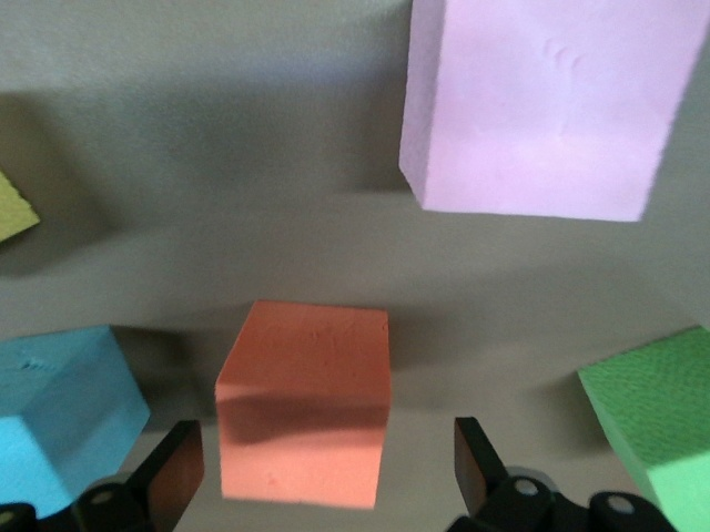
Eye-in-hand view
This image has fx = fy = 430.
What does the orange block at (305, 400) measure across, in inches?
2.3 inches
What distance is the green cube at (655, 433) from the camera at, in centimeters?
17.2 centimeters
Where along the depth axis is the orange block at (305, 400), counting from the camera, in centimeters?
14.7 centimeters
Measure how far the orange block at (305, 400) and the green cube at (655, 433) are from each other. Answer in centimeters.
14.2 centimeters
